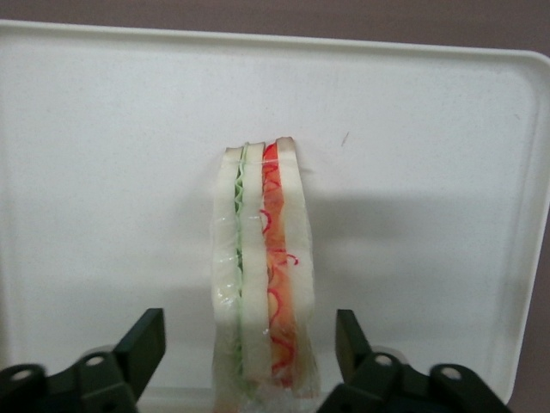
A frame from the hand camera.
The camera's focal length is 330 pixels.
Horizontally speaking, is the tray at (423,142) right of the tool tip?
Yep
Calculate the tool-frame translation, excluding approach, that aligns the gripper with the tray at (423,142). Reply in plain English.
Aligning the claw with the tray at (423,142) in the end effector's frame takes 4.3 inches right and 3.4 inches up.
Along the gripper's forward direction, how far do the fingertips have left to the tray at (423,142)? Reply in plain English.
The axial distance from the jaws to the tray at (423,142) is 2.8 inches.
